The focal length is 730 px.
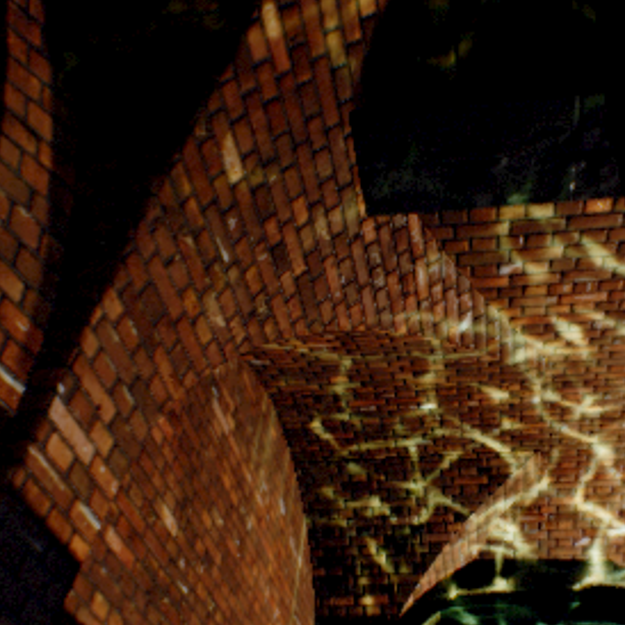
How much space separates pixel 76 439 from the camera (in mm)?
2586

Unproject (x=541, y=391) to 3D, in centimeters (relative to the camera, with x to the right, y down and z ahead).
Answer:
(172, 59, 525)

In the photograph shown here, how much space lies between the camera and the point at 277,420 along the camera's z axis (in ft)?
18.9

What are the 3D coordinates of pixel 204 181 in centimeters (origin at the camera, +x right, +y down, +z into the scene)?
(-41, -51, 314)

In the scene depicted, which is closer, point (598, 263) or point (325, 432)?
point (598, 263)

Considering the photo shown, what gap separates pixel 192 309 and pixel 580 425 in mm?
3523

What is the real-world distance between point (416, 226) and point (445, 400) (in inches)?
71.6

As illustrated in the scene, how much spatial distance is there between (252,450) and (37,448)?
9.21ft

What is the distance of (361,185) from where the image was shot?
3774mm

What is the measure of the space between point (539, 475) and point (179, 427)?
3.31 meters

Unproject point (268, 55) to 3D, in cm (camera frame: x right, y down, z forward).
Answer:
(-15, -102, 318)

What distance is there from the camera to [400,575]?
6.23 m

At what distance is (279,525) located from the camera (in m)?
5.57

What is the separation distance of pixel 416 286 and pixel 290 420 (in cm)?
195

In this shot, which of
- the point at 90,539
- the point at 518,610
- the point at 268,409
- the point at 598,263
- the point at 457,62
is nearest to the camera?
the point at 90,539

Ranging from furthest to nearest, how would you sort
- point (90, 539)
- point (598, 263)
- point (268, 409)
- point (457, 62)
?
point (268, 409)
point (598, 263)
point (457, 62)
point (90, 539)

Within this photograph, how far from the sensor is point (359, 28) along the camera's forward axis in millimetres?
3357

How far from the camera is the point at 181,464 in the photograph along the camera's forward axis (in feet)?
13.0

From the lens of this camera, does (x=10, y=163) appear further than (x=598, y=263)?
No

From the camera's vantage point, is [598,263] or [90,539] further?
[598,263]

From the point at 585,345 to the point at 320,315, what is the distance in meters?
2.04

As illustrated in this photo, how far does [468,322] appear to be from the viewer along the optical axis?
466cm

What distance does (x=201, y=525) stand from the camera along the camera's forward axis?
413 centimetres
